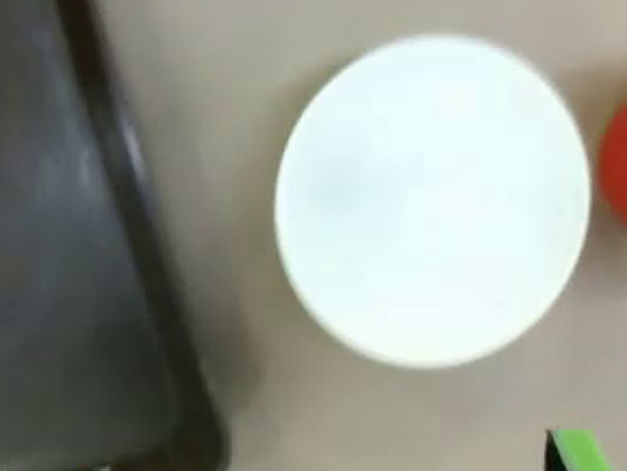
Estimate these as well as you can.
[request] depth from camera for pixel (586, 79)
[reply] approx. 315 millimetres
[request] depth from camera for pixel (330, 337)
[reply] approx. 316 millimetres
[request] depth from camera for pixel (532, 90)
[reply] approx. 238 millimetres
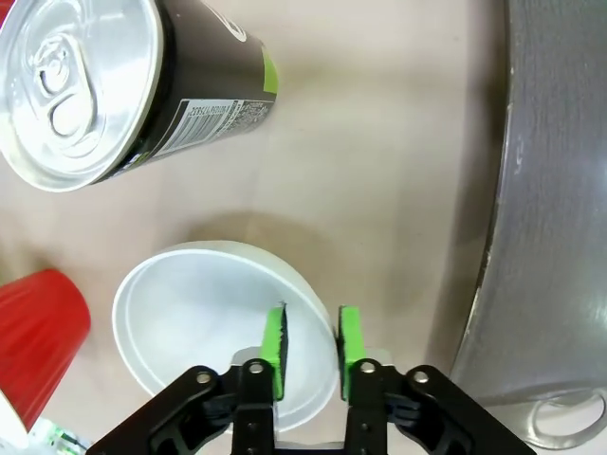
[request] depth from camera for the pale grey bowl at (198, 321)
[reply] approx. 184 millimetres
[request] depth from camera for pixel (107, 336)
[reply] approx. 221 millimetres
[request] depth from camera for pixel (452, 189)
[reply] approx. 161 millimetres
